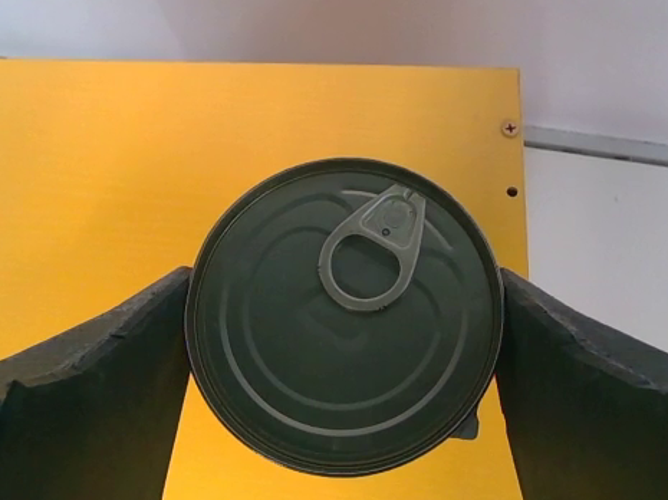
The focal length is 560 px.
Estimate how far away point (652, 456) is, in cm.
6.7
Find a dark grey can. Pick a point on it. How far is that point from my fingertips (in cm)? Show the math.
Where the fingertips would meet: pixel (342, 277), depth ~ 14.9 cm
Dark grey can: pixel (342, 315), depth ~ 12.8 cm
Ahead = object depth - fingertip depth = 12.8 - 14.9 = -2.1 cm
Right of the fingertips ~ 0.0 cm
Down from the fingertips ~ 0.6 cm
Straight-line distance = sqrt(ahead**2 + right**2 + down**2) = sqrt((-2.1)**2 + 0.0**2 + 0.6**2) = 2.2 cm
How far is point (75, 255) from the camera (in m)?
0.257
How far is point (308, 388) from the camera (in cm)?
12.3
